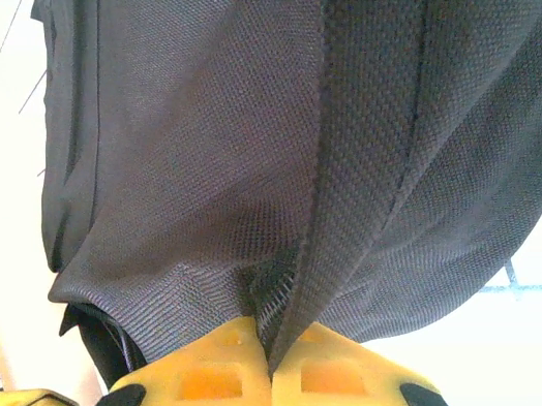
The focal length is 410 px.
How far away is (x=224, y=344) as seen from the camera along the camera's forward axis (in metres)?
0.077

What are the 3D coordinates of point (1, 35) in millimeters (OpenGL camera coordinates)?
(-399, 248, -582)

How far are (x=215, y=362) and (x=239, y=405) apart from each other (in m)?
0.013

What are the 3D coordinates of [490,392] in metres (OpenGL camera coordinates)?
(0.107, -0.092, -0.202)

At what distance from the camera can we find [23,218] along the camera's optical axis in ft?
2.052

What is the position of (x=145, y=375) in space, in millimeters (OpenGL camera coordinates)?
(-20, -28, -66)

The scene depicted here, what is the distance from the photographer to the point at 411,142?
0.225 feet

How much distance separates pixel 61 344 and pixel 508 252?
2.170 ft

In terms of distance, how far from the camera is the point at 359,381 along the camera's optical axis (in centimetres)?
6.9

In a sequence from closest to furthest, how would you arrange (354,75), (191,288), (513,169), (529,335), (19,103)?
(354,75) < (191,288) < (513,169) < (529,335) < (19,103)

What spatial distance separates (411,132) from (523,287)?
15.1cm

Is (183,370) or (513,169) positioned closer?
(183,370)

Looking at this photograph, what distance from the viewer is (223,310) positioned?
11.3cm

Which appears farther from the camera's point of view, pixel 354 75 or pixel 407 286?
pixel 407 286

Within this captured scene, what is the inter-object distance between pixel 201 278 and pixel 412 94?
0.075 m

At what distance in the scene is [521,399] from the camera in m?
0.193

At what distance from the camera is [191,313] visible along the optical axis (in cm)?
11.7

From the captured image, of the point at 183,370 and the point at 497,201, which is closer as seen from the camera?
the point at 183,370

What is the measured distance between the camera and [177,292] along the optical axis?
0.384 ft

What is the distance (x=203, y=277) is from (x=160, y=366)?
0.148ft

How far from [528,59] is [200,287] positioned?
132 millimetres

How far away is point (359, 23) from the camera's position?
0.188 ft

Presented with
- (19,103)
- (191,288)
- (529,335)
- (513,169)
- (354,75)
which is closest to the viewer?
(354,75)
